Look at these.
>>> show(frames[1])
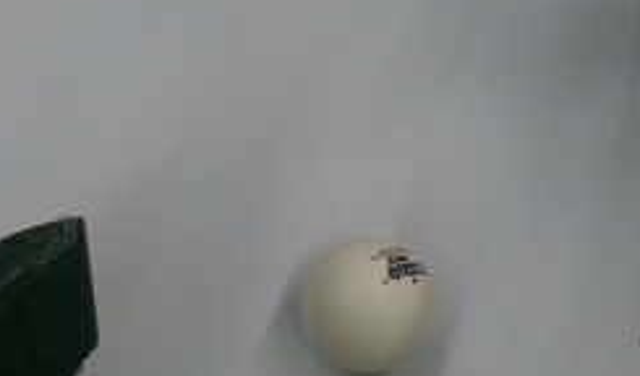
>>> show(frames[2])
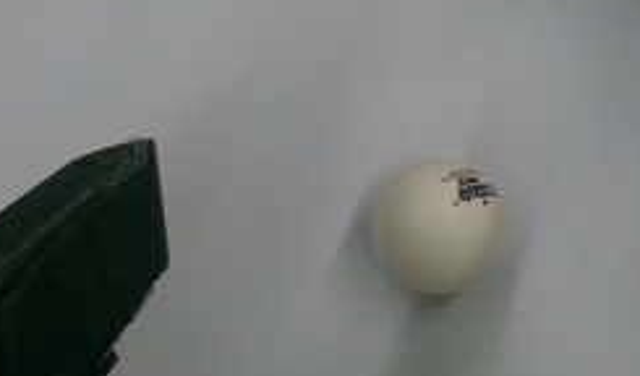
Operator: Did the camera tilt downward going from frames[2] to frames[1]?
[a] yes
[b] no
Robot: b
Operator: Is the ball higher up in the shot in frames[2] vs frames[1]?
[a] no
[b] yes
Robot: b
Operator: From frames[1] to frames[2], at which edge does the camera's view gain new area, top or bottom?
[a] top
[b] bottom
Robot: b
